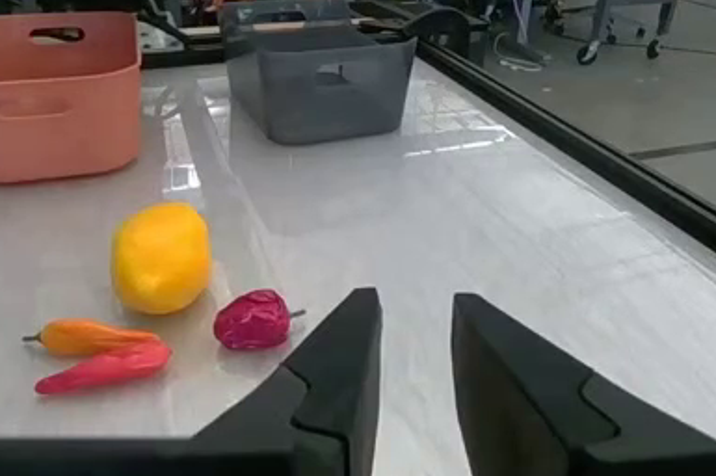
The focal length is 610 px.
Q: From the camera's perspective, should a hand pushing the yellow fruit at (x=160, y=240) sideways toward the gripper start on its left or right side?
A: left
Q: Suppose the orange basket at (x=36, y=110) and a cup placed at the exact middle of the image trade positions. Which way does the orange basket at (x=36, y=110) travel, left or right?
A: right
